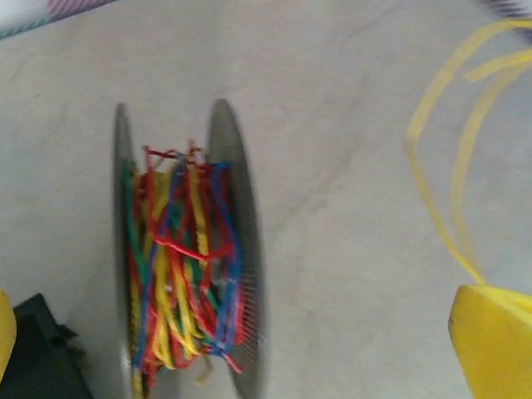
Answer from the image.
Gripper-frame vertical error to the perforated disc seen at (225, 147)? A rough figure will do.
down 5 centimetres
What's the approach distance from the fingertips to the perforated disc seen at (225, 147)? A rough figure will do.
about 17 centimetres
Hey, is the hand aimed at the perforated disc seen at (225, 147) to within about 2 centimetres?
no
